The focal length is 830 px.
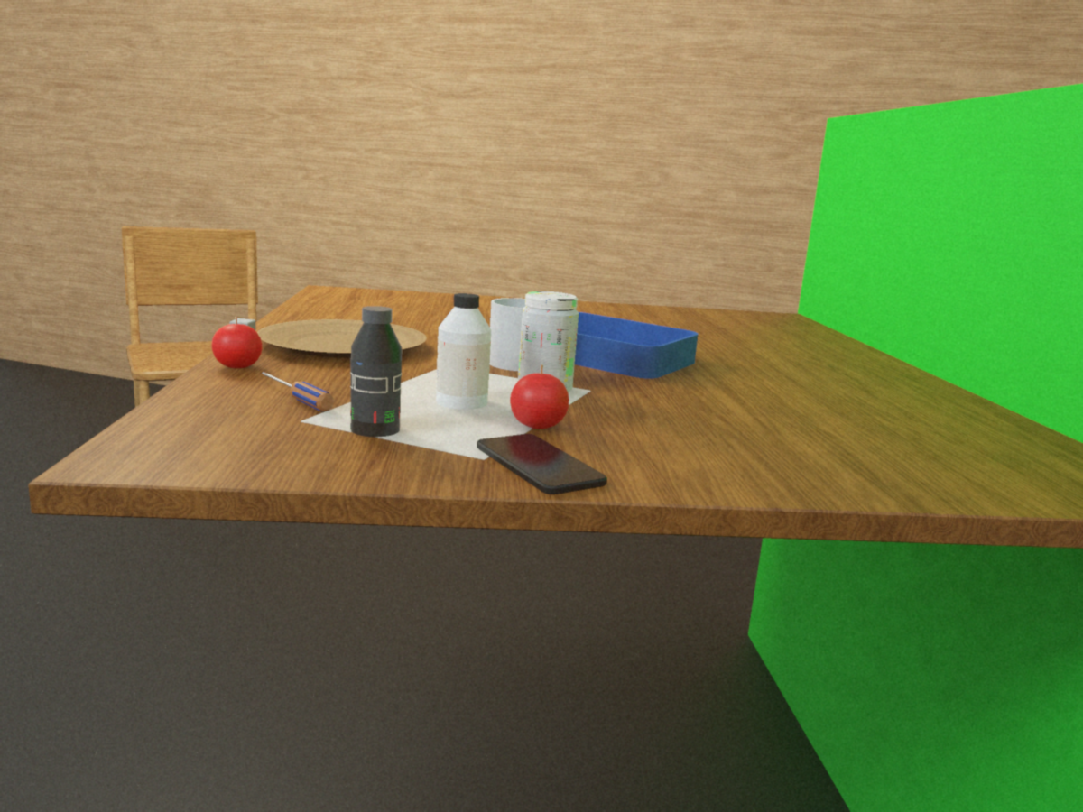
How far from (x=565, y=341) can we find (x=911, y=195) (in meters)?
0.795

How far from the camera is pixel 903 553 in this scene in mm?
1423

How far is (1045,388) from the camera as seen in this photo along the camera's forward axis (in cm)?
109.4

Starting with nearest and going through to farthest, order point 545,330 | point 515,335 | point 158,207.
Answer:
point 545,330, point 515,335, point 158,207

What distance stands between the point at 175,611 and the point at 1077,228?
79.89 inches

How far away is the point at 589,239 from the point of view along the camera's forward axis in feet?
10.620

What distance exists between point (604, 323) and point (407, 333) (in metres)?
0.332

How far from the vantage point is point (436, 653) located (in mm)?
1978

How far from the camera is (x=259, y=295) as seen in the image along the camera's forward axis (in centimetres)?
373.7

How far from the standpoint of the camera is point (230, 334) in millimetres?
1057

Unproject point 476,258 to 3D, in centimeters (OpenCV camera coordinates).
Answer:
(-26.3, -60.1, 339.2)

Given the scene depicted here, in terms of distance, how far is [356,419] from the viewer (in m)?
0.855

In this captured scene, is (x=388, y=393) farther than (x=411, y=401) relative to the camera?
No

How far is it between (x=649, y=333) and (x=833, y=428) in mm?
422

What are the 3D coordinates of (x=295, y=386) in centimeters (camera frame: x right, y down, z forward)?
(-28.2, -2.2, 95.4)

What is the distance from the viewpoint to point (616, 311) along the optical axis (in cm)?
176.3

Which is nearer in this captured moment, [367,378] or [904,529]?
[904,529]
